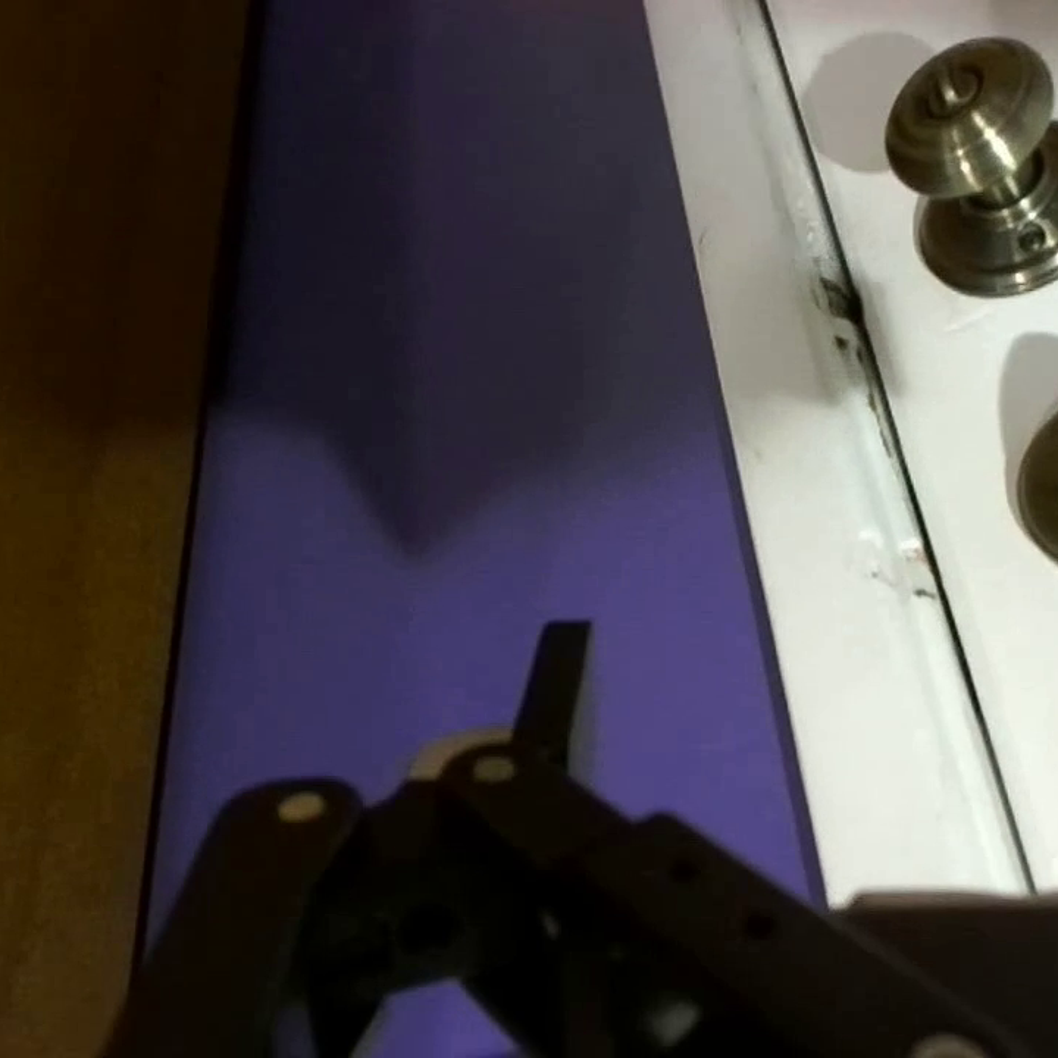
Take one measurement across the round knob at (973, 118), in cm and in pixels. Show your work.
Real size ≈ 4.7 cm
Edge pixels: (889, 118), (1049, 118)
Apparent size = 1049 - 889 = 160 px
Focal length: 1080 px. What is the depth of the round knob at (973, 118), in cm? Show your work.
Depth = focal length * real size / apparent size = 1080 * 4.7 / 160 = 31.7 cm
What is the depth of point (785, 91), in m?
0.462
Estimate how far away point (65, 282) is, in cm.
55.3
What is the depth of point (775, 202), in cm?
40.9
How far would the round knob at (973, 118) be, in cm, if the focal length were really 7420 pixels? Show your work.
Depth = focal length * real size / apparent size = 7420 * 4.7 / 160 = 218.0 cm
